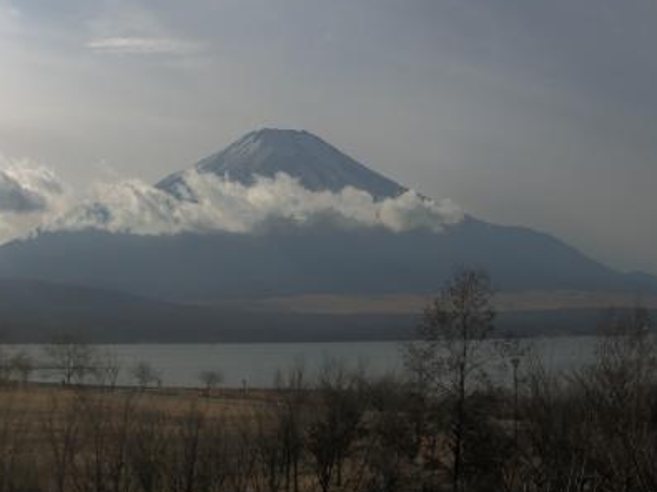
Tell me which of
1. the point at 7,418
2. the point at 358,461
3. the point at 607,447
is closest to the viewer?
the point at 607,447

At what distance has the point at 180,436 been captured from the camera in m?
25.0

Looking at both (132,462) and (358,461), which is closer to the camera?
(132,462)

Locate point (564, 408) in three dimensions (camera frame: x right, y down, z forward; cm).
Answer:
(517, 355, 2196)

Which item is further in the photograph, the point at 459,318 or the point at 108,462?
the point at 459,318

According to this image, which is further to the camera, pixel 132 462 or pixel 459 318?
pixel 459 318

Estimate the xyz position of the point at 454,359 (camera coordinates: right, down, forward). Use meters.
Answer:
(3.77, 3.40, 29.67)

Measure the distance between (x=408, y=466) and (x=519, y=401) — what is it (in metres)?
4.87

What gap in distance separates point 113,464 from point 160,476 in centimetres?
121

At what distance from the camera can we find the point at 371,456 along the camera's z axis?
28844 mm

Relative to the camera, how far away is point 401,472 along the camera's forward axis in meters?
26.6

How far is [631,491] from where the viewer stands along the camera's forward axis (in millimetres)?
5718

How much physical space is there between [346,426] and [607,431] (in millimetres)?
25401

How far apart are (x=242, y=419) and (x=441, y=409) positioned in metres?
6.61

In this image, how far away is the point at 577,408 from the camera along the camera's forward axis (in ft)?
58.3

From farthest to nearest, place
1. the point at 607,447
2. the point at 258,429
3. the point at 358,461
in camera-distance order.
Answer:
the point at 358,461, the point at 258,429, the point at 607,447

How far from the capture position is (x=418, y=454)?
35.2 metres

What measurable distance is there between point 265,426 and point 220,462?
630 centimetres

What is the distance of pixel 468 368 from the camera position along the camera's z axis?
29.7 metres

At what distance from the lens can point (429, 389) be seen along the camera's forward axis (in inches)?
1193

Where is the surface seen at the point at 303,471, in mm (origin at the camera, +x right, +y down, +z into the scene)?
(-855, 7561, 33242)

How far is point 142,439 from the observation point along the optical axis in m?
24.3

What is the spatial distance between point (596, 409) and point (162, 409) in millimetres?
22589
